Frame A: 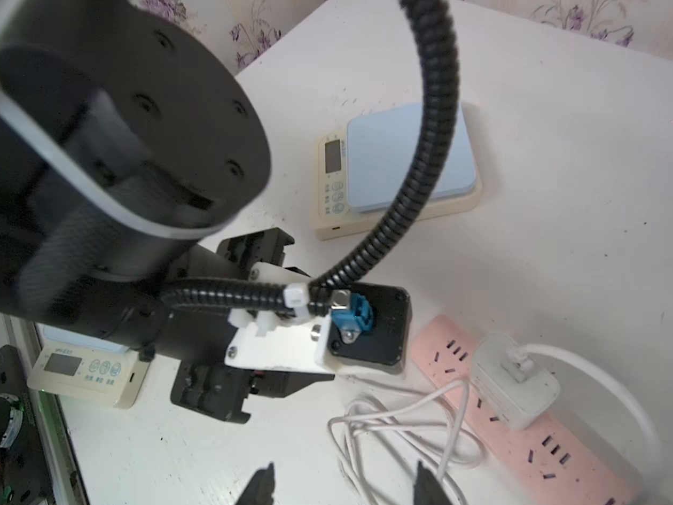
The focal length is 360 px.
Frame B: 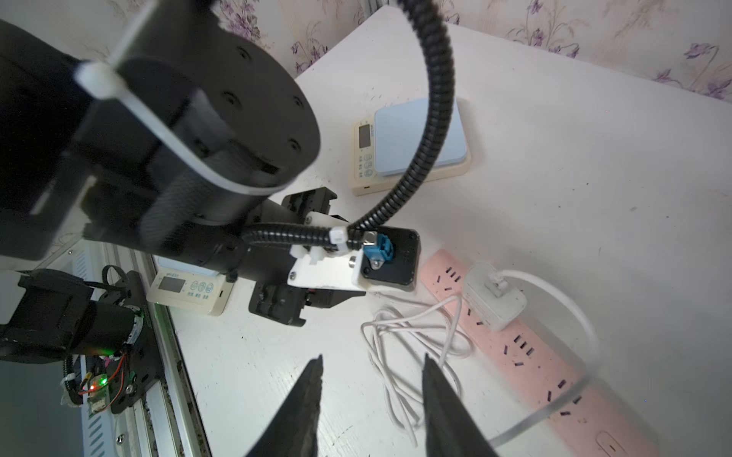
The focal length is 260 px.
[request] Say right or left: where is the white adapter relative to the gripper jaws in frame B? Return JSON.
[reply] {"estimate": "right"}
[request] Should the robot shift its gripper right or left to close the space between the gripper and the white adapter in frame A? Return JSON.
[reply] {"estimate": "right"}
